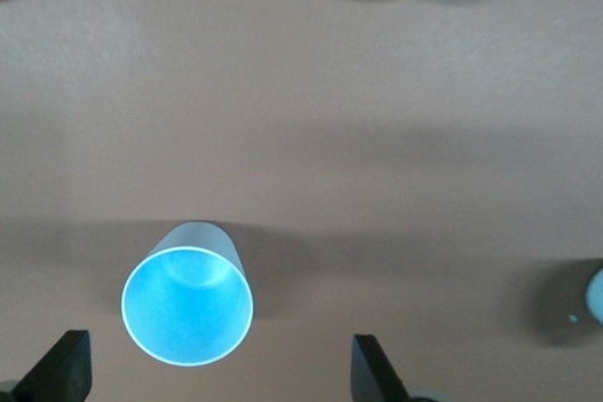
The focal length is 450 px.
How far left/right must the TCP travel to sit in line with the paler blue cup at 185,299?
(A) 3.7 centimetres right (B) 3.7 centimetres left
(B)
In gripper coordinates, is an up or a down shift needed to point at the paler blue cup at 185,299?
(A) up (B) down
(B)
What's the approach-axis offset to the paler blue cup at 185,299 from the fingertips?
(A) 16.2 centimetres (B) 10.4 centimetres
(A)
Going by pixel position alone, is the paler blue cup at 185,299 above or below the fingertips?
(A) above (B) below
(A)
